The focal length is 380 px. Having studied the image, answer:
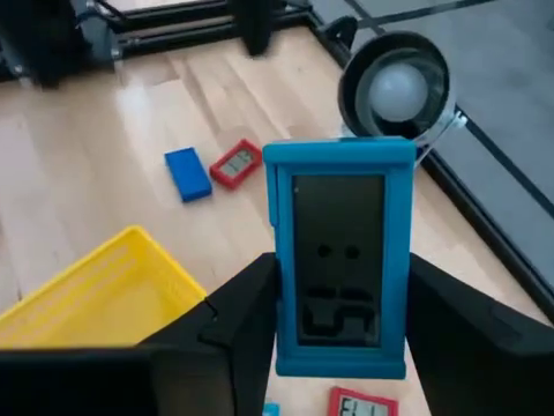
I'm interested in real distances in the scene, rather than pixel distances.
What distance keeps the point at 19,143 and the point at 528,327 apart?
1.684 feet

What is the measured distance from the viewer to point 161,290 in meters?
0.38

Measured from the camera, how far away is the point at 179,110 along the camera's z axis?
498 mm

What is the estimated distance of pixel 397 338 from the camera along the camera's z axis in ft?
0.31

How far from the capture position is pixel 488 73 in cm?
206.7

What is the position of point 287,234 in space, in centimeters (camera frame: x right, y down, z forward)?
(0.3, 0.7, 9.5)

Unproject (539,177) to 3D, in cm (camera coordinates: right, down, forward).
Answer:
(127.2, -14.8, 170.1)

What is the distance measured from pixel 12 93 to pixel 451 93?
504mm

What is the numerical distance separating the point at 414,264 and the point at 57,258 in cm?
38.2

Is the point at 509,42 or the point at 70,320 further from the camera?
the point at 509,42

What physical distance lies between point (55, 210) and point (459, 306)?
0.43m

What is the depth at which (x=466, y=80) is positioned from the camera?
200.7 centimetres

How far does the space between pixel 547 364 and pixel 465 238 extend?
45.8 centimetres

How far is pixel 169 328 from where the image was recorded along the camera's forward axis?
6.5 centimetres

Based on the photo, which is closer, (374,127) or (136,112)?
(374,127)

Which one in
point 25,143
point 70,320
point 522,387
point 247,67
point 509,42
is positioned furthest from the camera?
point 509,42

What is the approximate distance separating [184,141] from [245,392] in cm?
43.3

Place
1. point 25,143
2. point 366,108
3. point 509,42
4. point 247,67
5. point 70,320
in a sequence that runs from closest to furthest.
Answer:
point 70,320, point 366,108, point 25,143, point 247,67, point 509,42

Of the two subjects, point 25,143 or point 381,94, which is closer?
point 381,94

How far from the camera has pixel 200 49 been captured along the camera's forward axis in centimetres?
56.3

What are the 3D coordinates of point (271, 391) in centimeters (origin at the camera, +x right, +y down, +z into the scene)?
(-0.4, 16.7, 34.3)

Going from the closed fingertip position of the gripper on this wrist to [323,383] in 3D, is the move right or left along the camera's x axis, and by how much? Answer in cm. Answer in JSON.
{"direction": "right", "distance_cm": 2.5}

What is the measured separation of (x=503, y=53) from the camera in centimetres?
219.2

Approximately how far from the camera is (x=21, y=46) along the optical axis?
83mm

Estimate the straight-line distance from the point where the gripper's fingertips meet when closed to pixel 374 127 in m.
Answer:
0.31

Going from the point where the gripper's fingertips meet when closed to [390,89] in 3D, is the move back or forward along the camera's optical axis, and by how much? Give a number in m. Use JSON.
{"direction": "forward", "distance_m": 0.257}

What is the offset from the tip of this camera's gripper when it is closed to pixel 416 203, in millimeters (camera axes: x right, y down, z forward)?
(161, -23, 364)
